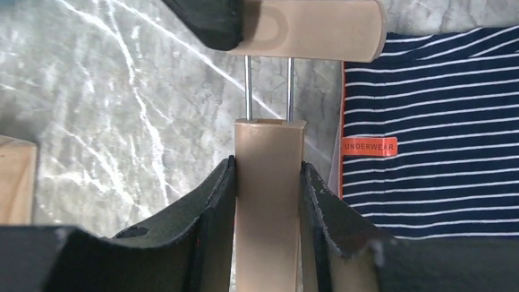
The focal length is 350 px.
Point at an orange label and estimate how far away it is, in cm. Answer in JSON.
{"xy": [374, 147], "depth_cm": 18.7}
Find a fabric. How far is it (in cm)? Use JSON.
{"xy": [476, 102], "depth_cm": 17.8}
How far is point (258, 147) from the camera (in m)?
0.14
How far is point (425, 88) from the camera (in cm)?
18.2
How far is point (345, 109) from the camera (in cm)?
19.2
